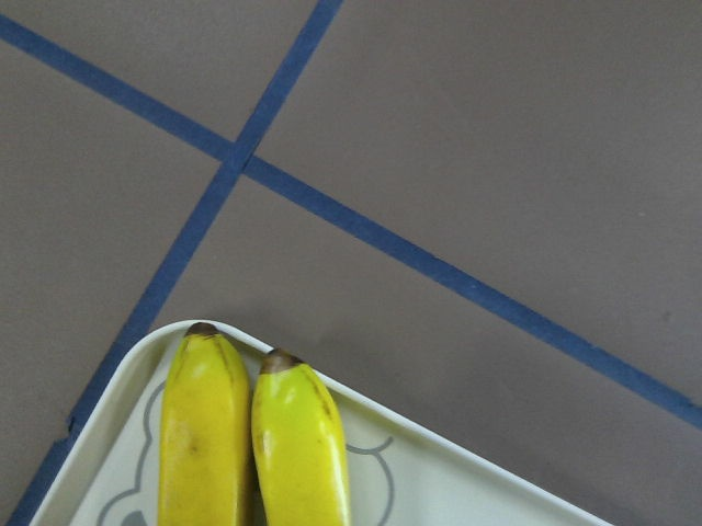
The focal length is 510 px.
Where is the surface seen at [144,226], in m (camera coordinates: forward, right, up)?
(0.221, -0.090, 0.017)

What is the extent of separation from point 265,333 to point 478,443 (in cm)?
10.4

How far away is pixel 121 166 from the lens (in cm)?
22.2

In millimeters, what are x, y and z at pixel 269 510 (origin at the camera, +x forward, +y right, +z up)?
(182, -29, -87)

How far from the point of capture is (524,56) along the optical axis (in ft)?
0.772

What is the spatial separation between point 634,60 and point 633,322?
122 mm

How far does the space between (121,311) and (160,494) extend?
0.078 metres

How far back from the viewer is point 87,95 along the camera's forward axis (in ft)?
0.733

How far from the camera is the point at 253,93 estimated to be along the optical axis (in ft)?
0.747

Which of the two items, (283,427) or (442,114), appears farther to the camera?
(442,114)

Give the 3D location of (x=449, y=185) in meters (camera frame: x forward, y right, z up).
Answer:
(0.230, 0.044, 0.036)

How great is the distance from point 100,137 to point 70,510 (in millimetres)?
157

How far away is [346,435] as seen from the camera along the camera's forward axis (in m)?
0.218

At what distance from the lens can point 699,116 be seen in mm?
238

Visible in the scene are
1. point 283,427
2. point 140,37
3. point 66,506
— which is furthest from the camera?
point 140,37

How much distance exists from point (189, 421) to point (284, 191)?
103 millimetres

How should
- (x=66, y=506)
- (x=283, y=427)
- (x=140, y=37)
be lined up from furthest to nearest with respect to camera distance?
(x=140, y=37) > (x=66, y=506) > (x=283, y=427)

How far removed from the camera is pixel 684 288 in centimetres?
23.3

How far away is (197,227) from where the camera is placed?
8.75 inches

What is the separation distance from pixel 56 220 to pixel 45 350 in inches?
2.18

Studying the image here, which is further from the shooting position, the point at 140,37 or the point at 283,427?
the point at 140,37

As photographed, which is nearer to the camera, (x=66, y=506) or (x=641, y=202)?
(x=66, y=506)

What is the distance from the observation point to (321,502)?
0.592ft
